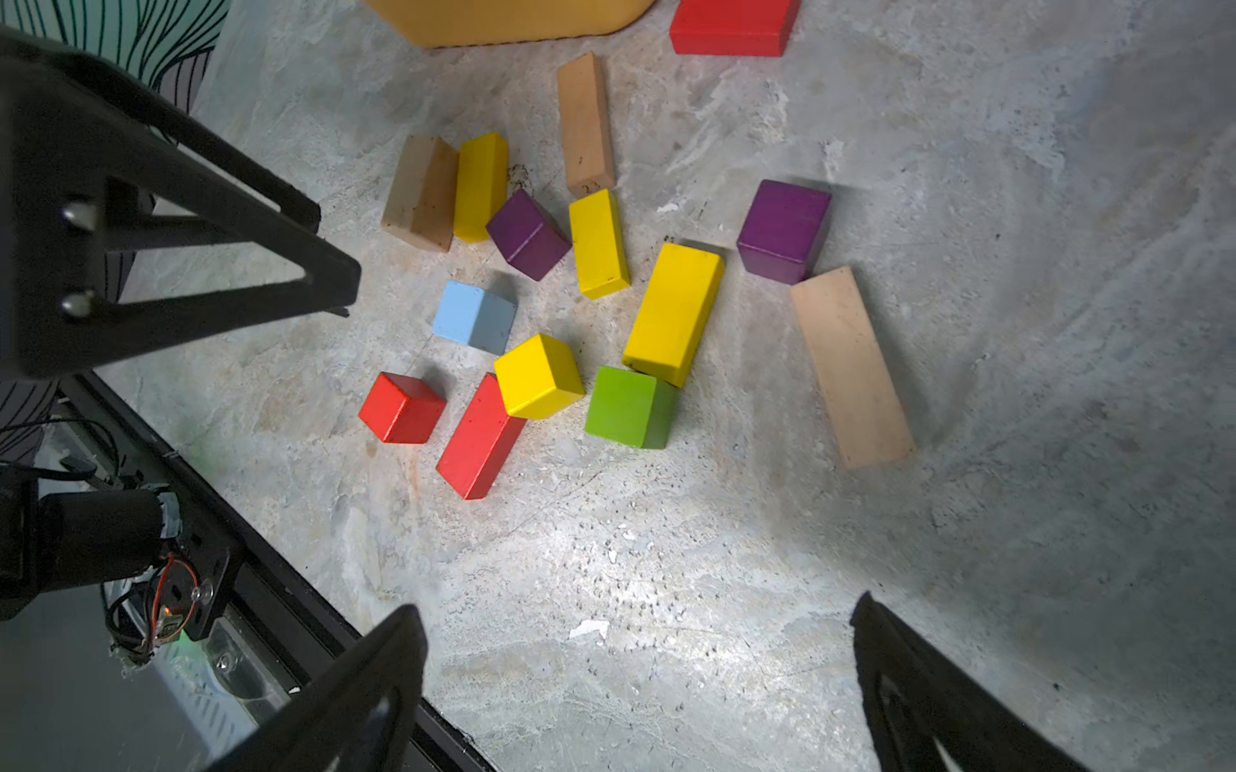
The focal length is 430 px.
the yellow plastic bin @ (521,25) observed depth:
27.2 centimeters
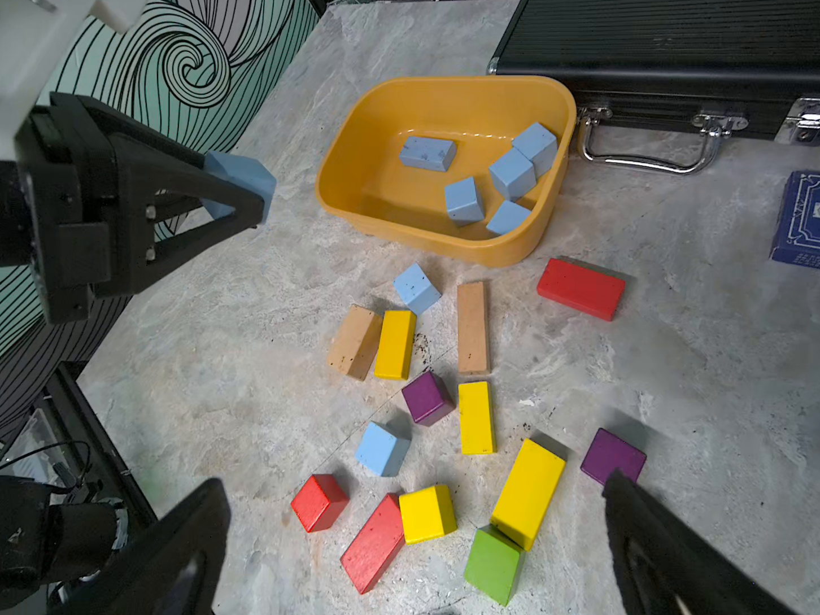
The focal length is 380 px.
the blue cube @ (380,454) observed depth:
30.3 centimeters
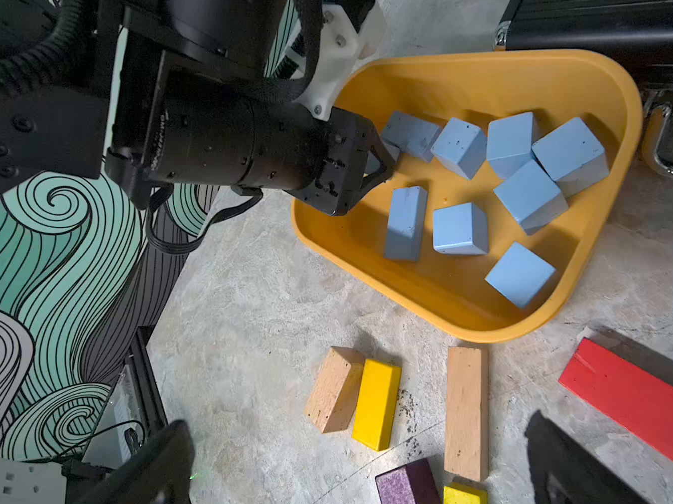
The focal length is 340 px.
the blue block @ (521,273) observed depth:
20.7 centimeters
